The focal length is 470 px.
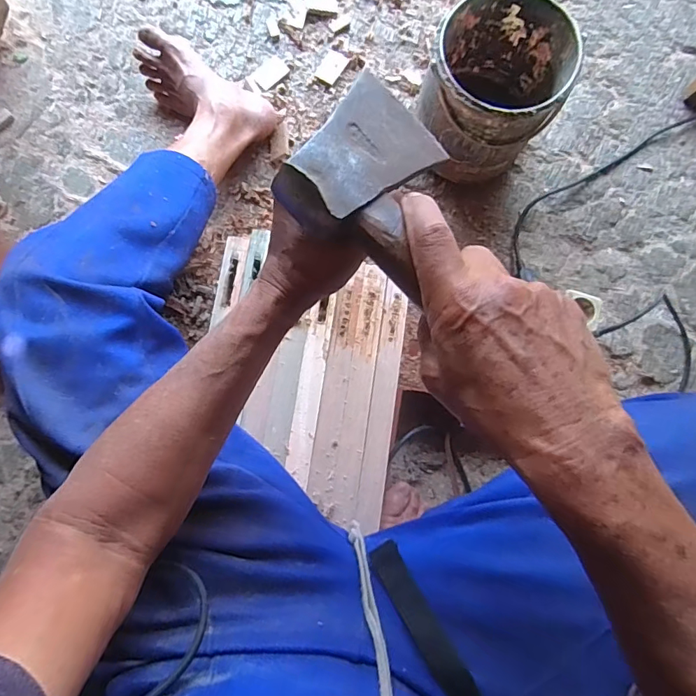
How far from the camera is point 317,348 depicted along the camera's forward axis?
0.551m

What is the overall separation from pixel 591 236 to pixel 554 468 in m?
0.621

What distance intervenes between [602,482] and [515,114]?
0.475 m

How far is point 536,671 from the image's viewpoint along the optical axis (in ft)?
1.264

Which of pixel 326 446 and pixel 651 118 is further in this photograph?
pixel 651 118

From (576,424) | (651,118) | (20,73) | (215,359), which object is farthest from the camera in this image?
(651,118)

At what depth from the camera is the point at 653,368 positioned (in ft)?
2.366

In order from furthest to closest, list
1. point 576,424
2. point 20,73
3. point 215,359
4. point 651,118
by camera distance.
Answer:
1. point 651,118
2. point 20,73
3. point 215,359
4. point 576,424

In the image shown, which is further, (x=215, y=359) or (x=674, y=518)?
(x=215, y=359)

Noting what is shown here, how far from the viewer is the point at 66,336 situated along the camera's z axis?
392 mm

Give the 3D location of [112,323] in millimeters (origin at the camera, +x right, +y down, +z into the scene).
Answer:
(-214, -23, 409)

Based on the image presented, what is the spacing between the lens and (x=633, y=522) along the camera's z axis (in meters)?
0.230

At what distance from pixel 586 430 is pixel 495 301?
2.91 inches

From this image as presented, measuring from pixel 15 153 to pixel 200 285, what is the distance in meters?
0.381

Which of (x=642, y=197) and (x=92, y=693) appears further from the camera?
(x=642, y=197)

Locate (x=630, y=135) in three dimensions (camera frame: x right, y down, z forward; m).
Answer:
(0.452, -0.345, 0.758)

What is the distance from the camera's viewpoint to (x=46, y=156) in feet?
2.202

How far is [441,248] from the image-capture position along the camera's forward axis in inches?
9.79

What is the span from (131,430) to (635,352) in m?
0.704

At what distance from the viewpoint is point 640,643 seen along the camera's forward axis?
0.247 meters

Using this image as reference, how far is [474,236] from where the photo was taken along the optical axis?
728 millimetres

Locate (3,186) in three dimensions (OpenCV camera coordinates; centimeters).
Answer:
(-52.6, -24.7, 65.8)

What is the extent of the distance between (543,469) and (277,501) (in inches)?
10.23
